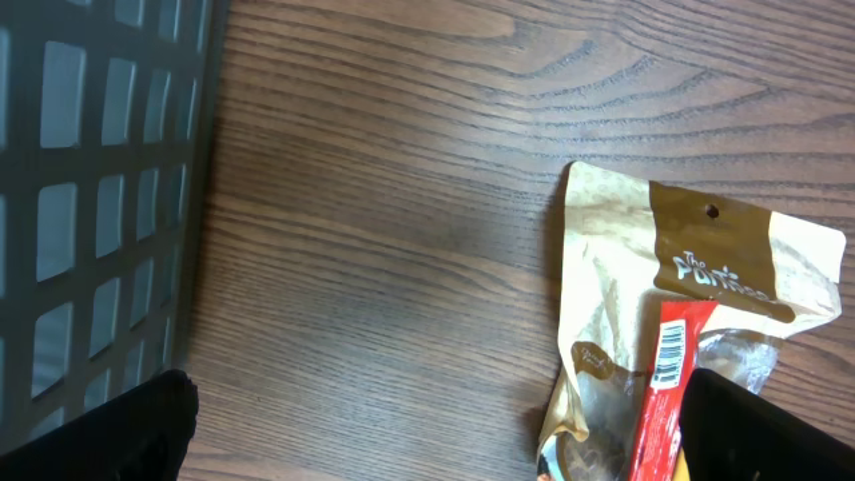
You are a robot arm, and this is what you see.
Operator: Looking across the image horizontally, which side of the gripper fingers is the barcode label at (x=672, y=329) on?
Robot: right
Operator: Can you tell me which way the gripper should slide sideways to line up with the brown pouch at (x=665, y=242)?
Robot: right
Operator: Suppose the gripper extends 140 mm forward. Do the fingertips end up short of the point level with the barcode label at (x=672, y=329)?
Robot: no
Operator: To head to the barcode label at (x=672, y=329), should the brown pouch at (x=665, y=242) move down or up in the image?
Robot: down
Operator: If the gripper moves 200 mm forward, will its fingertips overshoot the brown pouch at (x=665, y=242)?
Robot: yes
